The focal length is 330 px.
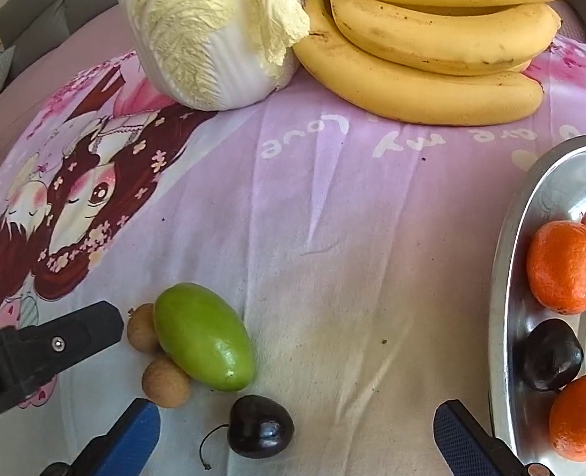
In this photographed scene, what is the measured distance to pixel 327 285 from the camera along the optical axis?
0.487 ft

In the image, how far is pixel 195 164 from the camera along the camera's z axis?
0.694 feet

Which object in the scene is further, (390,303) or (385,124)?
(385,124)

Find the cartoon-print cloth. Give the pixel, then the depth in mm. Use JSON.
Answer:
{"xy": [342, 226], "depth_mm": 160}

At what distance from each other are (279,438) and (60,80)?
33.12 inches

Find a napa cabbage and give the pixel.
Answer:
(208,6)

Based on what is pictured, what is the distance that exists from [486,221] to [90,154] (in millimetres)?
314

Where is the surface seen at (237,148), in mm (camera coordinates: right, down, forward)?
(-35, -58, 205)

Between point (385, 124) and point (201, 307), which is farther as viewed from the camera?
point (385, 124)

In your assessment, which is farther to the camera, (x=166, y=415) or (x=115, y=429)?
(x=166, y=415)

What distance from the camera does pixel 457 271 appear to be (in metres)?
0.134

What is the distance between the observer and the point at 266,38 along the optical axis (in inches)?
5.71

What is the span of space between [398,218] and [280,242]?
59mm

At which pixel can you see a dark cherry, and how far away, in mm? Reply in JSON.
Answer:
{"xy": [261, 426], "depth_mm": 112}

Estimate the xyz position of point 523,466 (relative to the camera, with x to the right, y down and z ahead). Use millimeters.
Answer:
(59, 53, 53)

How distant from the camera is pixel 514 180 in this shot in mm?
146

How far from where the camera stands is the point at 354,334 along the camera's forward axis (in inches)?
5.28

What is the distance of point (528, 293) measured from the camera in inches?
4.43

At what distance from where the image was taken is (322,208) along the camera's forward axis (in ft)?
0.549

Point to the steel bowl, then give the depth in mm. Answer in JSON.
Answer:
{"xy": [506, 269], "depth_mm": 102}
